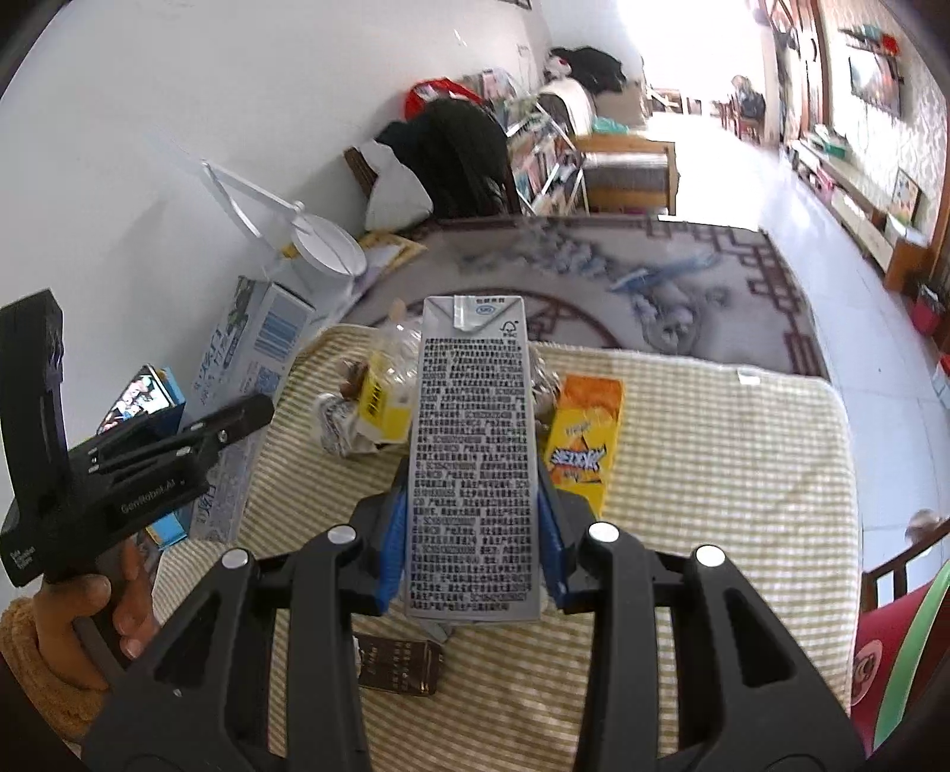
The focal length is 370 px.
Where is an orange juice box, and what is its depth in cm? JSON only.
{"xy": [585, 440], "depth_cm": 28.0}
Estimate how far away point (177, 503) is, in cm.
9.7
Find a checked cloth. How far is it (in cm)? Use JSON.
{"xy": [713, 452], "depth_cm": 26.9}
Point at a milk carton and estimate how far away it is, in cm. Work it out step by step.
Pixel: (469, 464)
Endpoints: (410, 459), (537, 459)
Size in the image = 537 − 410 = 127 px
True size ≈ 3.7 cm
Distance from the camera = focal length × true size ÷ size in the image = 370 × 3.7 ÷ 127 = 10.8 cm
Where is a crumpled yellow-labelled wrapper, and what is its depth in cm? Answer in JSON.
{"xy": [380, 404], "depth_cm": 32.8}
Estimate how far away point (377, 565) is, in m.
0.07
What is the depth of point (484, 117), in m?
0.73
